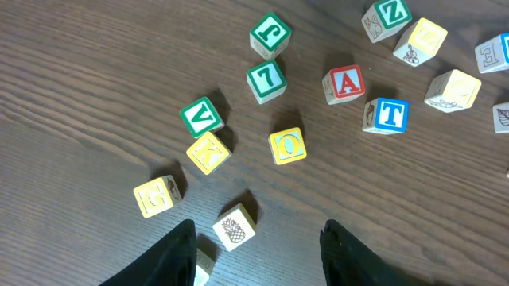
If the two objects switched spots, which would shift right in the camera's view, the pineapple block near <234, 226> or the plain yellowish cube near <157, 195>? the plain yellowish cube
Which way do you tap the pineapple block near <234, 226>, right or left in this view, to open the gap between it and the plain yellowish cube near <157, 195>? right
